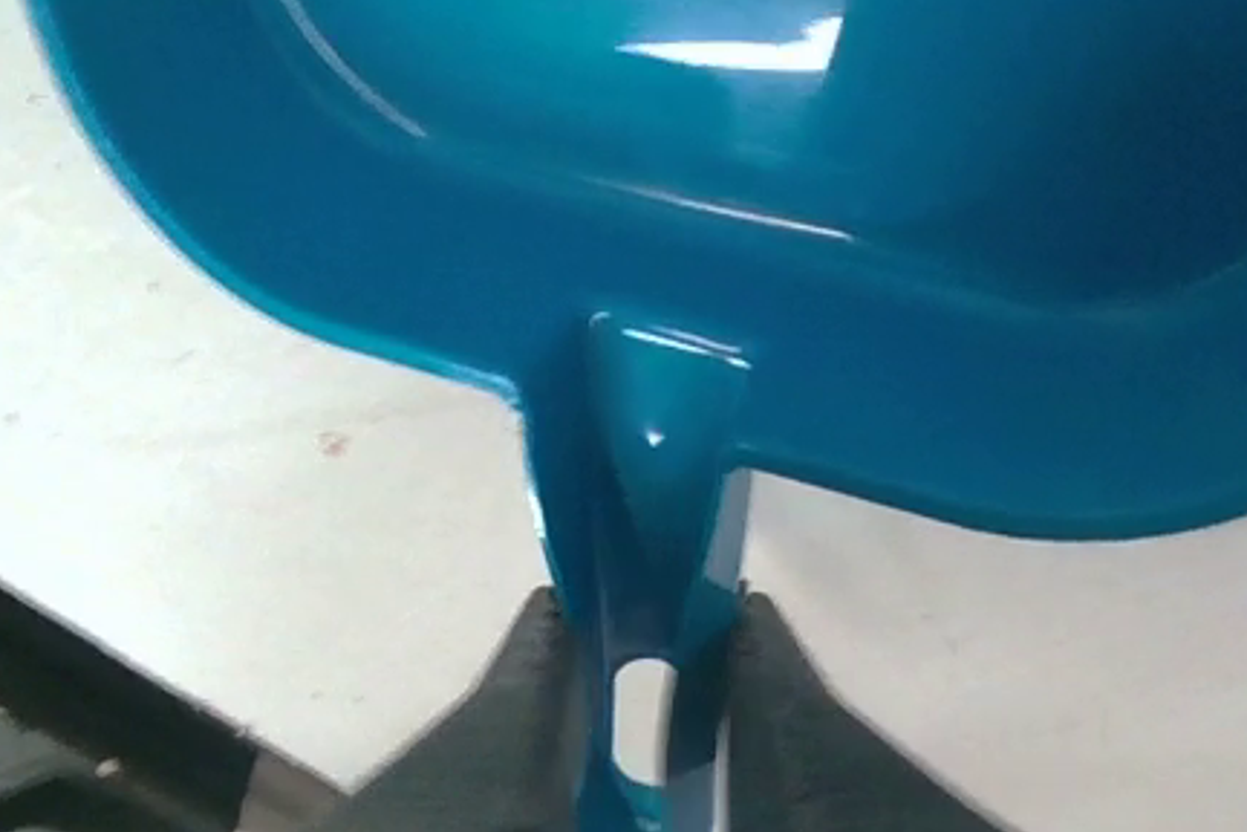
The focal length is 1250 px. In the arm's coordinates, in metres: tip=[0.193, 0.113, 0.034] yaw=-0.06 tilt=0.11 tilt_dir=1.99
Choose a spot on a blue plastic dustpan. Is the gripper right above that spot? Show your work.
Blue plastic dustpan: at (962, 143)
Going straight down, the gripper lands at: (658, 615)
Error right in the image ≈ 0.030 m
Error up in the image ≈ 0.051 m
Image right, in the arm's axes = (cos(yaw), sin(yaw)) = (cos(-0.06), sin(-0.06)) = (0.998, -0.060)
Image up, in the arm's axes = (-sin(yaw), cos(yaw)) = (0.060, 0.998)
Move = error right · image right + error up · image up = 0.030 · (0.998, -0.060) + 0.051 · (0.060, 0.998) = (0.033, 0.049) m
New position = tip + move = (0.193, 0.113) + (0.033, 0.049) = (0.226, 0.162) m
Distance to move = √(0.033² + 0.049²) = 0.059 m
Lined up (within 0.02 m)? 0.059 ≥ 0.02, so no
